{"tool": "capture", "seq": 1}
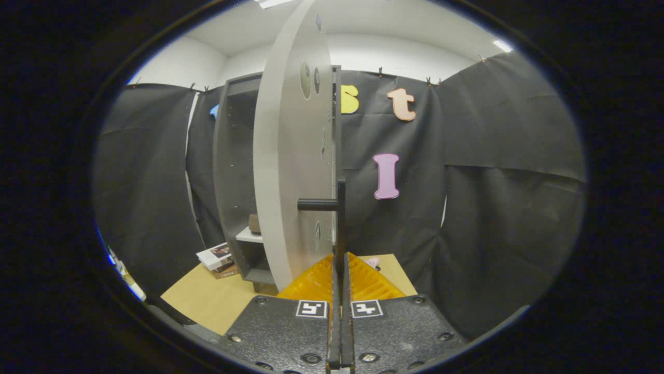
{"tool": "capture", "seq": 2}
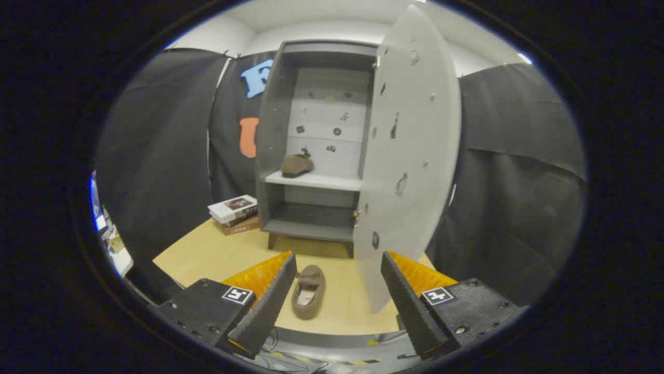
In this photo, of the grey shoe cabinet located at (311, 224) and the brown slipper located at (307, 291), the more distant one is the grey shoe cabinet.
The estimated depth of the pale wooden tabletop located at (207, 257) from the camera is 0.45 m.
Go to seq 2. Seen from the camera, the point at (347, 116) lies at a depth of 0.71 m.
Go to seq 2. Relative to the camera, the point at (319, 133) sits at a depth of 0.73 m.
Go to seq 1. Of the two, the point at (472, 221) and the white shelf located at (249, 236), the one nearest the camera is the white shelf located at (249, 236).
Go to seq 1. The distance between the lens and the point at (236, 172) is 0.51 m.
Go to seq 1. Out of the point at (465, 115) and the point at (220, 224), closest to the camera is the point at (465, 115).
